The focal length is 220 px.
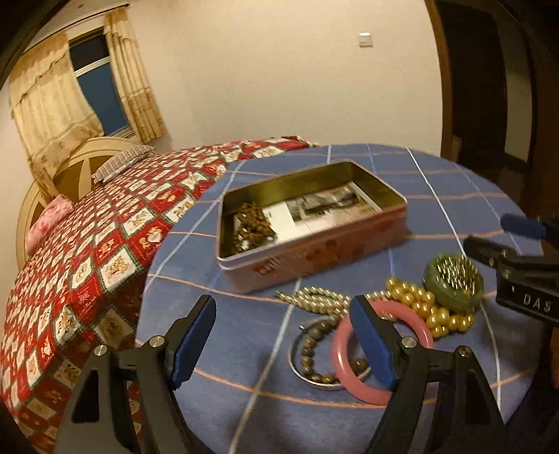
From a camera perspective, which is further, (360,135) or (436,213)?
(360,135)

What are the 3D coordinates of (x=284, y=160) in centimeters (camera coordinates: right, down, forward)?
(0.7, -17.5, 45.0)

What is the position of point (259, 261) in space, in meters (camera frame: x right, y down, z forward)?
(-0.020, 0.018, 0.192)

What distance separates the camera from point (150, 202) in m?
0.47

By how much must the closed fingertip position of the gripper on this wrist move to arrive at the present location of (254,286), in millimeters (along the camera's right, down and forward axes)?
(-26, 11, 78)

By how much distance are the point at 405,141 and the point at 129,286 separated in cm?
153.5

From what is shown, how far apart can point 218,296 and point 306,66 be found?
1594mm

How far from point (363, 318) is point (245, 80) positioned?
6.577 feet

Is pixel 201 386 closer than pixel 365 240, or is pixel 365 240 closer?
pixel 201 386

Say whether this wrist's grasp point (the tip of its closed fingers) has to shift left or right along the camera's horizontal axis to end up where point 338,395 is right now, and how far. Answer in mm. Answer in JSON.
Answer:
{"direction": "right", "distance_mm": 38}

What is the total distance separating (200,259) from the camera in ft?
0.86

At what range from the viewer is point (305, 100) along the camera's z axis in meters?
1.34

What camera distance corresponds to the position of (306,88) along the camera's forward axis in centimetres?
126.2

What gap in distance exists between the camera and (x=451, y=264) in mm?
145

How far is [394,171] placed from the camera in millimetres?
346

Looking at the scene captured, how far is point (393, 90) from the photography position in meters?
0.94

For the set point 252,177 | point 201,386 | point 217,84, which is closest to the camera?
point 201,386

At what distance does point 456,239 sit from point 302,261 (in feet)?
0.63

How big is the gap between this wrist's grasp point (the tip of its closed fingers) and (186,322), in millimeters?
63

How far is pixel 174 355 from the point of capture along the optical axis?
0.07 m

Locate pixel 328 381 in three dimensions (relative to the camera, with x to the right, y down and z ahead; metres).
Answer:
(0.032, 0.096, 0.122)

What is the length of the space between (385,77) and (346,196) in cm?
124.1

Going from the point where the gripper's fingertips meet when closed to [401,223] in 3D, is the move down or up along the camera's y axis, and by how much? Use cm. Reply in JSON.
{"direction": "up", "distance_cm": 5.2}

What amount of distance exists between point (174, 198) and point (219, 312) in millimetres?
364

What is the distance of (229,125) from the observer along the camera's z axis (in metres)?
1.94

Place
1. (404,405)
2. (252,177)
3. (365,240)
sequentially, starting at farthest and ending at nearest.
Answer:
(252,177)
(365,240)
(404,405)

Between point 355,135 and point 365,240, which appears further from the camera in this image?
point 355,135
